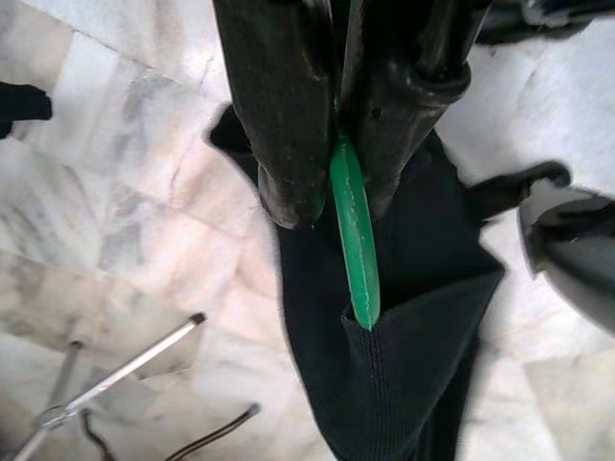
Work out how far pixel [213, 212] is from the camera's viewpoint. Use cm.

The depth is 84.1 cm.

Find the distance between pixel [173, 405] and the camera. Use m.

Looks like 1.090 m.

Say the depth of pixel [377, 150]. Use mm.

Roughly 67 mm from the viewpoint.

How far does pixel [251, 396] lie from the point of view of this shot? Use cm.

About 101.4 cm from the camera.

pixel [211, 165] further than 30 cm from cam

yes

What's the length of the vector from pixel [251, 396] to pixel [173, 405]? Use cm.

I get 25.4 cm.

